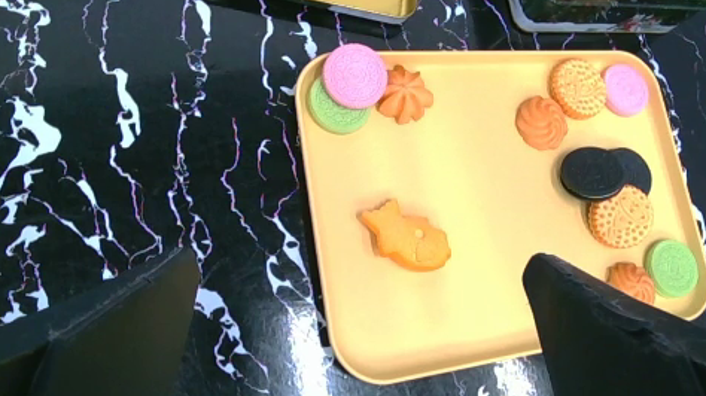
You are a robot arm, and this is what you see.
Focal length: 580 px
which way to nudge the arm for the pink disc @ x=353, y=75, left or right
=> left
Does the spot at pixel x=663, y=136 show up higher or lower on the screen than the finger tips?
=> higher
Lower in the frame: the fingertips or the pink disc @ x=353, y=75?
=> the fingertips
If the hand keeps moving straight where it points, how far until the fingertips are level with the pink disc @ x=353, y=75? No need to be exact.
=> 231 millimetres
